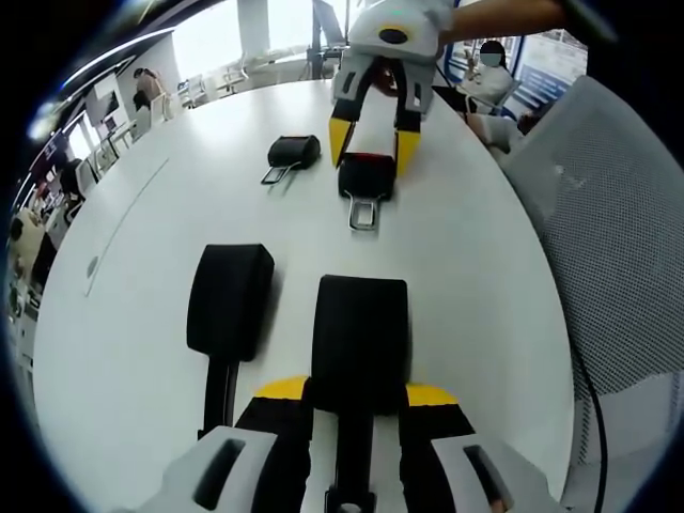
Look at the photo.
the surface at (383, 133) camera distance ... 0.275 m
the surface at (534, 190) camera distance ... 0.213 m
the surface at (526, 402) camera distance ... 0.111 m
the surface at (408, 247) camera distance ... 0.174 m
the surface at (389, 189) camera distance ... 0.190 m
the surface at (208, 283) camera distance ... 0.119 m
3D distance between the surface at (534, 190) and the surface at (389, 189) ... 0.214 m
